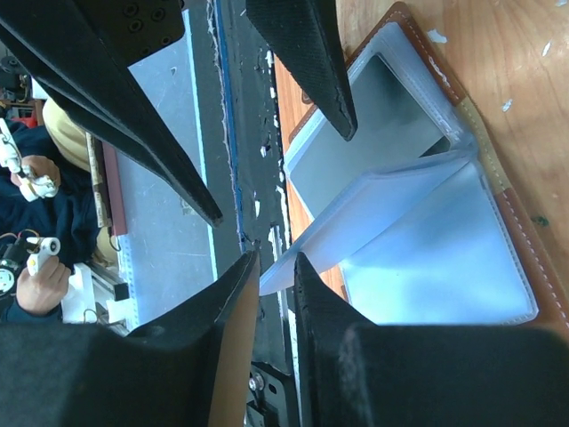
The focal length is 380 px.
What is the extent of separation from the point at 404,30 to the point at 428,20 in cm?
1.0

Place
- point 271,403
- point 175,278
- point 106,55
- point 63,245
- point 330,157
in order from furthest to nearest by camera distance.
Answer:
point 63,245 → point 175,278 → point 271,403 → point 330,157 → point 106,55

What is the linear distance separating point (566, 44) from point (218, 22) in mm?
255

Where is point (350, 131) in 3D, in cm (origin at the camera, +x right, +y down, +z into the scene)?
(2.7, -3.3, 15.3)

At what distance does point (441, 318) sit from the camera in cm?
15.4

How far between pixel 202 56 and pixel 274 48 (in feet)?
0.647

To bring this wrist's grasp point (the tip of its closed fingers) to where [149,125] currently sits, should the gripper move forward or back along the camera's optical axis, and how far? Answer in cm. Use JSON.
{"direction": "back", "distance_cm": 3.3}

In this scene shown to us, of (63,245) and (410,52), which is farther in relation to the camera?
(63,245)

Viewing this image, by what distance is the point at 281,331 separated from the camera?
287mm

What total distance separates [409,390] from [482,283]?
0.126 metres

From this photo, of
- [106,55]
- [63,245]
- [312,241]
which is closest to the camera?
[106,55]

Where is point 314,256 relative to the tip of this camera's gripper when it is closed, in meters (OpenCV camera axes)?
(0.016, -0.001, 0.009)

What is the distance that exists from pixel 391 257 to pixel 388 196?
5.3cm

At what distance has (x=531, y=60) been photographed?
132 millimetres

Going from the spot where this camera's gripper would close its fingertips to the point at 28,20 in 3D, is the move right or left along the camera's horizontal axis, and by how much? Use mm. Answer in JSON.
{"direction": "left", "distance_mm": 59}

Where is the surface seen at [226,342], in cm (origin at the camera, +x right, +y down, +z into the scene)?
(-1.2, 2.7, 8.1)

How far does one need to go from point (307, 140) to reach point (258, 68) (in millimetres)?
98

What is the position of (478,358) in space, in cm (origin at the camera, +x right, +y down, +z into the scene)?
(1.6, 1.2, 3.2)

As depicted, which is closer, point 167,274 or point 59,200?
point 167,274

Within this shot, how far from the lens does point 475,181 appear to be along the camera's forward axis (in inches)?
5.47

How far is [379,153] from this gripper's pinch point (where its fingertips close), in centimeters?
6.7

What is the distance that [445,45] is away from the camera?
0.516 ft

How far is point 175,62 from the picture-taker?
38.9 centimetres

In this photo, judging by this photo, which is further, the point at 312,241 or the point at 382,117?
the point at 382,117

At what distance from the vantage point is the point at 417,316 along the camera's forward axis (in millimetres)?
165

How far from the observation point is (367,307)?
19.3 cm

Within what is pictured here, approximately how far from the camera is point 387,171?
0.116m
